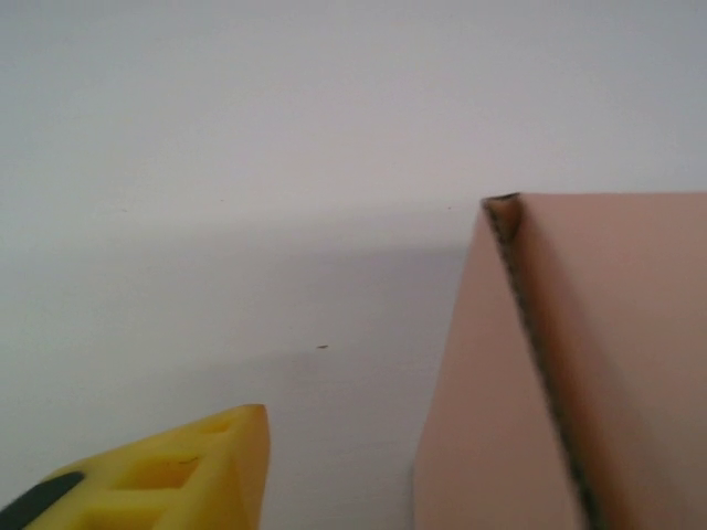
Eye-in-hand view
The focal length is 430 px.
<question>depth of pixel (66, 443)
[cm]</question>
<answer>13.5</answer>
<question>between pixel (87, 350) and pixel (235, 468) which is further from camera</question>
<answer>pixel (87, 350)</answer>
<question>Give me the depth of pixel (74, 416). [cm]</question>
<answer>14.0</answer>
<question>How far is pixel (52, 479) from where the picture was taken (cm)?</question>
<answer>6.4</answer>
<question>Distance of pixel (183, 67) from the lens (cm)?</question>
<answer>27.9</answer>
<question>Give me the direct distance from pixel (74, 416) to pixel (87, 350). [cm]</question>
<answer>2.4</answer>
